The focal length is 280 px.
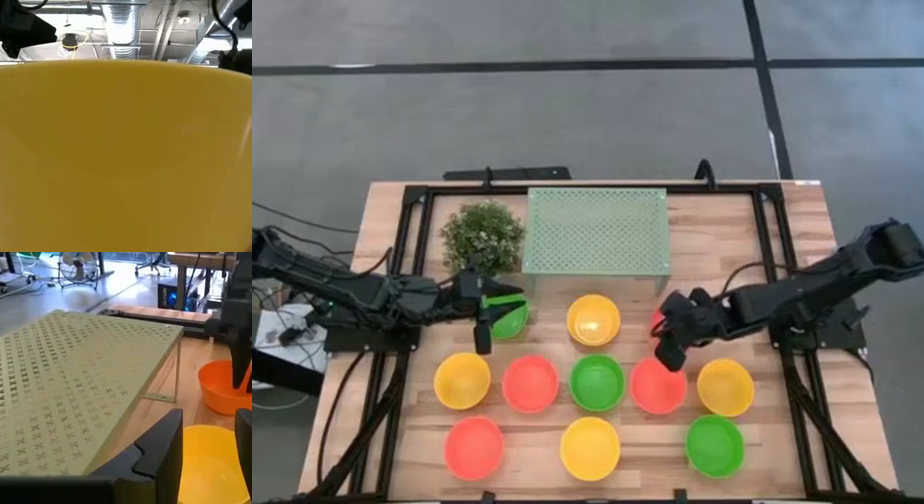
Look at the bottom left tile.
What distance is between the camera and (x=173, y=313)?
856mm

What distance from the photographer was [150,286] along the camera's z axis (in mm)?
4336

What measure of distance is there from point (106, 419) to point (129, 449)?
169mm

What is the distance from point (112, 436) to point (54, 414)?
56mm

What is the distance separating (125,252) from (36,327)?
4337mm

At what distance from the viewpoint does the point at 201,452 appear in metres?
0.350

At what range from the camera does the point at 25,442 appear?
22.6cm

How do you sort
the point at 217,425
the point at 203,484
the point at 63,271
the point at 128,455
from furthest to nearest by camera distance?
the point at 63,271, the point at 217,425, the point at 203,484, the point at 128,455

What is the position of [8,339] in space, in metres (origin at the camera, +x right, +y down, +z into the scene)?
(-0.146, -0.050, 0.393)

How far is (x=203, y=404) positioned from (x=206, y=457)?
0.426 feet

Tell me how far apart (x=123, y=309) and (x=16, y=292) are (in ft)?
12.273

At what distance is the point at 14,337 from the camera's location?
0.394 m

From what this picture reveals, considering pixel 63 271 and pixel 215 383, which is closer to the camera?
pixel 215 383

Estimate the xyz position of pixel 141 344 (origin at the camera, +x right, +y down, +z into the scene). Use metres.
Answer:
(0.021, -0.043, 0.359)

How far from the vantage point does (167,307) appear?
274.6cm

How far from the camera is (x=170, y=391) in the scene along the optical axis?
0.500 metres

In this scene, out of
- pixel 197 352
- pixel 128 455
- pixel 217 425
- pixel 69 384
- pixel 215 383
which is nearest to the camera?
pixel 128 455

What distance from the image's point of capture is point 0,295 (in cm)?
403.6

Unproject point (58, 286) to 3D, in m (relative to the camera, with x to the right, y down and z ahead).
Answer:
(-1.006, -1.410, 4.529)

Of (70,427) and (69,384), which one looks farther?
(69,384)

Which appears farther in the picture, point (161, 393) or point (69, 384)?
point (161, 393)

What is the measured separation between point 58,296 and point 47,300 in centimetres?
20.4

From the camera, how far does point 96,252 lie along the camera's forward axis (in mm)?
4410
